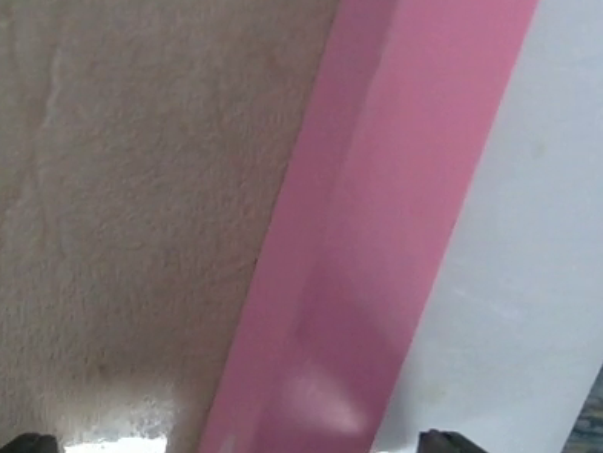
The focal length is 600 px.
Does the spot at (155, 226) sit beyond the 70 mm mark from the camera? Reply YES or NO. YES.
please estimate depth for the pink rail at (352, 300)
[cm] Roughly 8.8 cm from the viewpoint.
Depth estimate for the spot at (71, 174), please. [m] I'd estimate 0.087 m.
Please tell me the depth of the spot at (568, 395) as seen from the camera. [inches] Roughly 5.1 in from the viewpoint.
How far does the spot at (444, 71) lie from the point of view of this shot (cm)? I'd estimate 8.6 cm.
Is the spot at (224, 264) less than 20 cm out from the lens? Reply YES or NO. YES.
